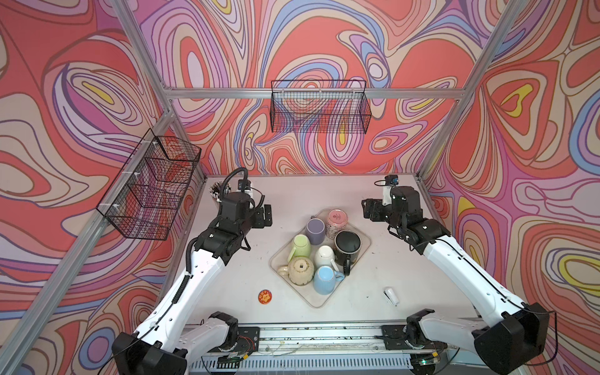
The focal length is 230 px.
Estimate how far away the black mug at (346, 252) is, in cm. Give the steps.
Edges: (334, 249), (359, 254)
Actual size ≈ 9.2 cm
Size in the image = sqrt((359 - 334)^2 + (254 - 249)^2) = 25 px
Distance from the camera = focal length * actual size / size in the image = 230 * 9.2 / 25 = 84.6 cm
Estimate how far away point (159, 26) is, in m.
0.750
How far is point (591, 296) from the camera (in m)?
0.527
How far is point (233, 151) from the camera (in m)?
1.156
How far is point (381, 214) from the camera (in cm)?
70.4
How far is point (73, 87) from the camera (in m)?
0.561
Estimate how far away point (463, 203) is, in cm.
94.3
